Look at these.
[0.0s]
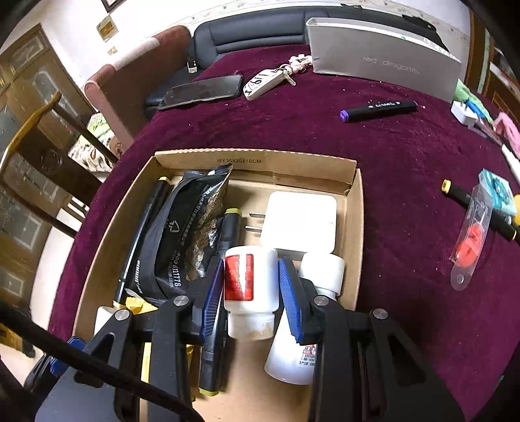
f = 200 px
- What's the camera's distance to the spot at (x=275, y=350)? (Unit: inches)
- 3.5 in.
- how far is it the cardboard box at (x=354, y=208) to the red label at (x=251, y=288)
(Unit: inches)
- 3.4 in.
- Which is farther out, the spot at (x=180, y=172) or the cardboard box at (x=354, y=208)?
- The spot at (x=180, y=172).
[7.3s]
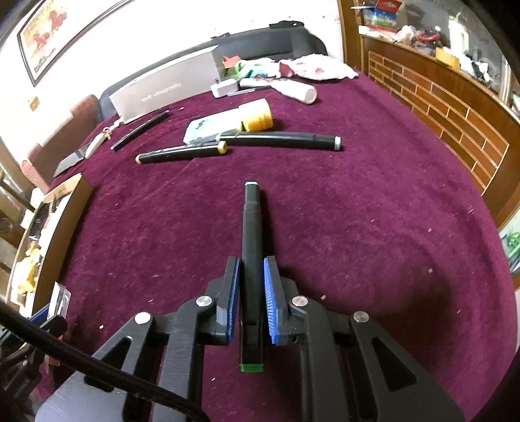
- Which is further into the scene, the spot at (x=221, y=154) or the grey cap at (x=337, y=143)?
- The spot at (x=221, y=154).
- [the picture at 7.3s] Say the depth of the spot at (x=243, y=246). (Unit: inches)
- 5.3 in.
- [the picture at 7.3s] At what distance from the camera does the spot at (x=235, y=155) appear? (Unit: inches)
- 8.6 in.
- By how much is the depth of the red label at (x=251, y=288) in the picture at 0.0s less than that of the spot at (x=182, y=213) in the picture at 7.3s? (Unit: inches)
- 3.2 in.
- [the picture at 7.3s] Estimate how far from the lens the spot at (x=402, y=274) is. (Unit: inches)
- 4.2 in.
